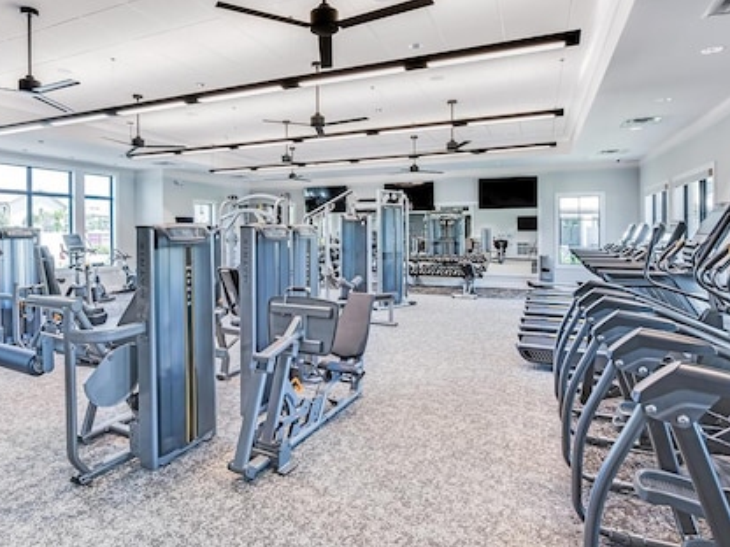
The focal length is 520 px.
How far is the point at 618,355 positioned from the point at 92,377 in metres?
2.35

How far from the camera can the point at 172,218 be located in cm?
1236

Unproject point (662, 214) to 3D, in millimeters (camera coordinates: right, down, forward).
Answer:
(5440, -1099, 10213)

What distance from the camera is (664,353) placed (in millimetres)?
1739

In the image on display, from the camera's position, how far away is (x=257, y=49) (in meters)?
5.29

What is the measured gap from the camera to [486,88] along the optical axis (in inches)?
277

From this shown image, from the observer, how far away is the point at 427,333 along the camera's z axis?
7.03 meters

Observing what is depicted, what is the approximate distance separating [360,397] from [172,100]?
389 cm

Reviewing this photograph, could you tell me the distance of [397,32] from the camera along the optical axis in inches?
194

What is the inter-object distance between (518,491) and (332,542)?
106cm

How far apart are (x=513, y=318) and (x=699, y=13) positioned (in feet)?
17.5

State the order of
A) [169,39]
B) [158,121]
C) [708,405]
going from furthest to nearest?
[158,121]
[169,39]
[708,405]

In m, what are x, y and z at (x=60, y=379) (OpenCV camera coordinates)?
(-2.78, 0.97, 4.47)

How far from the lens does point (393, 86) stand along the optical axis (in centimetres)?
681

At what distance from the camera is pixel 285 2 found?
13.7ft

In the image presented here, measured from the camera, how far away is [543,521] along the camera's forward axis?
2.50 meters

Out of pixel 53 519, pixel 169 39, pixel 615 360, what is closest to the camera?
pixel 615 360

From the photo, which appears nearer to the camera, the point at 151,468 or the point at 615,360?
the point at 615,360

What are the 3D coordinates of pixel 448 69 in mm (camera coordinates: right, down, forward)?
(967, -2437, 6260)

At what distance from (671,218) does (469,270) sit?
11.7 ft

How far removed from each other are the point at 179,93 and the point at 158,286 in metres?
4.81

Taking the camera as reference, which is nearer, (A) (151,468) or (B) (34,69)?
(A) (151,468)
